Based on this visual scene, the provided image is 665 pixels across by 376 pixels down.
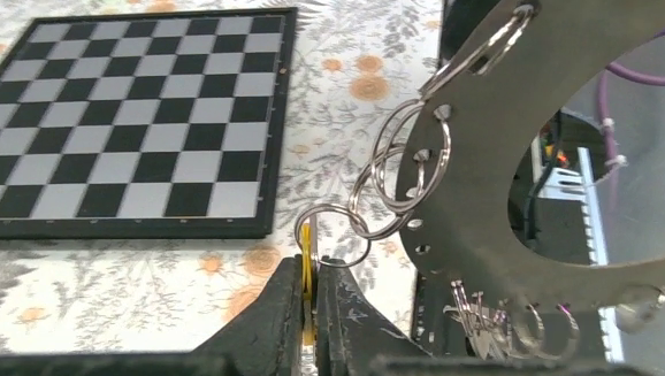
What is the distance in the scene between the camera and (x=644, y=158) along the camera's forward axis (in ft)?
1.390

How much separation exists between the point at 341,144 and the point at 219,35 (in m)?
0.202

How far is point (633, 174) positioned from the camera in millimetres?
412

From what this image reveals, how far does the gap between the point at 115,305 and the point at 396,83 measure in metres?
0.330

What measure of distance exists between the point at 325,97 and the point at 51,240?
0.276 m

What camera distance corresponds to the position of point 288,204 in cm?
40.7

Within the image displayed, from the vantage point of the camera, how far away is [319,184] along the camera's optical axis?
42.0 cm

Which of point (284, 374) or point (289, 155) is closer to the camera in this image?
point (284, 374)

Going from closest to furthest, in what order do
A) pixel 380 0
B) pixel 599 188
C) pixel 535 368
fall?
1. pixel 535 368
2. pixel 599 188
3. pixel 380 0

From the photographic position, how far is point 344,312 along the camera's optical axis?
9.6 centimetres

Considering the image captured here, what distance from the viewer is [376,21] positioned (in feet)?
1.911

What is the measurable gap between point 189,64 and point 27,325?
285 mm

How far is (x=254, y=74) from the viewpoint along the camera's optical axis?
49.0 cm

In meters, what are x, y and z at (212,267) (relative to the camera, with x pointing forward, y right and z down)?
(0.369, -0.091, 0.060)

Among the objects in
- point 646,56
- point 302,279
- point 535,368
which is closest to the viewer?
point 535,368

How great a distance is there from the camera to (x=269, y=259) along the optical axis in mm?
371

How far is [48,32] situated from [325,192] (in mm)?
393

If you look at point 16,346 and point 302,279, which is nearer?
point 302,279

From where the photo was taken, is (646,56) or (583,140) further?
(646,56)

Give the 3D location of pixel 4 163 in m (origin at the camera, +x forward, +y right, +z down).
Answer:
(0.423, -0.286, -0.021)

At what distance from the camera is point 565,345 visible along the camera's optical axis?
314 mm

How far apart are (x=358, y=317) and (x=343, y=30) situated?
52.1cm

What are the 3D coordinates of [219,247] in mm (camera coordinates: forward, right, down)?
(380, -88, 46)
